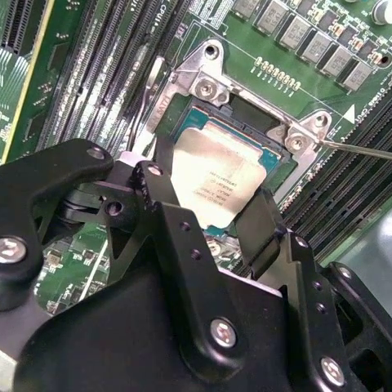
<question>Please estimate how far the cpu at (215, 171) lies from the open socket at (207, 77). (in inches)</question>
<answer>Straight line: 1.6 inches.</answer>
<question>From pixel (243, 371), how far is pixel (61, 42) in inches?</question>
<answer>Looks like 4.6 inches.</answer>
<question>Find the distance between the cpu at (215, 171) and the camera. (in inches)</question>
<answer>Its depth is about 5.7 inches.</answer>
